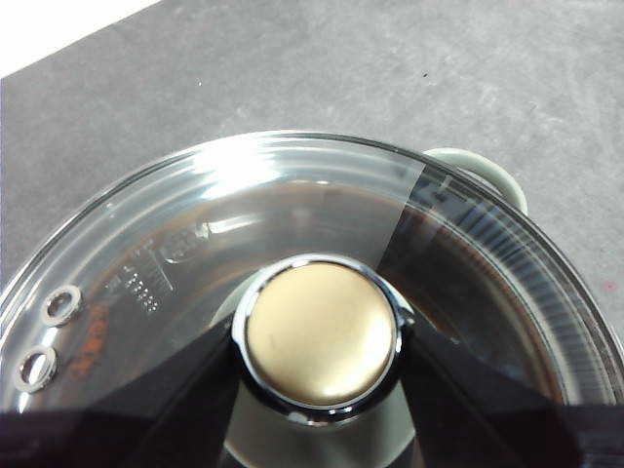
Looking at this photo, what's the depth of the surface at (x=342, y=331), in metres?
Approx. 0.104 metres
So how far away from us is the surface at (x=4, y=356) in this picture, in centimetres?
Approx. 16.5 centimetres
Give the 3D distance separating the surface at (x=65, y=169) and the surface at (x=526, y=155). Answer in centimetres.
Approx. 40.6 centimetres
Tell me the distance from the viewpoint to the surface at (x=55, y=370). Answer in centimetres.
Approx. 17.1 centimetres
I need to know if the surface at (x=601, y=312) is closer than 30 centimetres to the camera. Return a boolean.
True
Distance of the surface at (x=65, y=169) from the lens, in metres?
Approx. 0.375 metres
